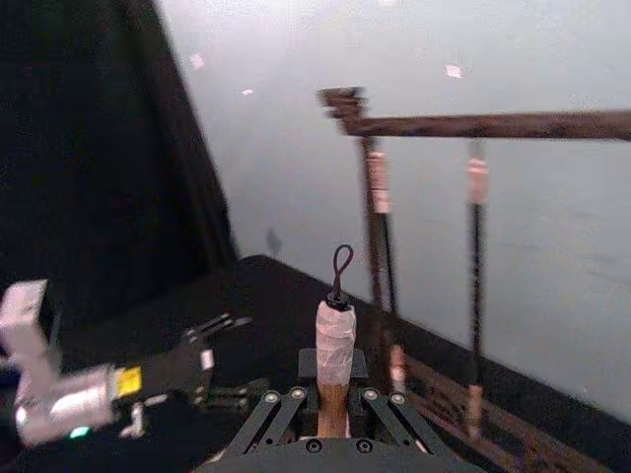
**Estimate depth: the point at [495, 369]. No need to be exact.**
49 centimetres.

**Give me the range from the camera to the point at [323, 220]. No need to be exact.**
68 centimetres.

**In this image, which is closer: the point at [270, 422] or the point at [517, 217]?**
The point at [270, 422].

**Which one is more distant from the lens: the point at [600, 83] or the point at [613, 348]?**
The point at [613, 348].

